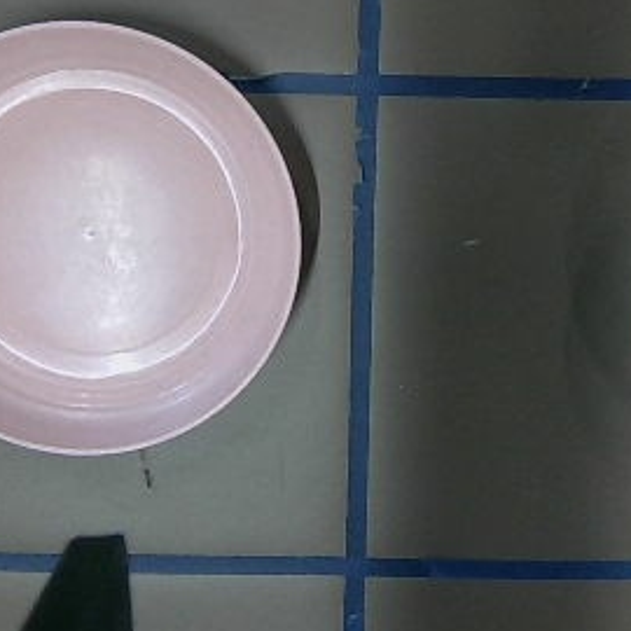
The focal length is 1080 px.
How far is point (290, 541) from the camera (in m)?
0.54
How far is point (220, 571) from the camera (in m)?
0.54
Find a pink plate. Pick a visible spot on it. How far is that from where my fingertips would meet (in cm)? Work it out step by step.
Where the fingertips would meet: at (452, 554), depth ≈ 16.0 cm
Pink plate: at (78, 218), depth ≈ 51.3 cm
Forward = object depth − fingertip depth = 51.3 − 16.0 = 35.3 cm
Right of the fingertips ≈ -15.0 cm
Down from the fingertips ≈ -3.2 cm
Distance = √(forward² + right² + down²) = √(35.3² + (-15.0)² + (-3.2)²) = 38.5 cm
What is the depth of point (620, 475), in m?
0.54
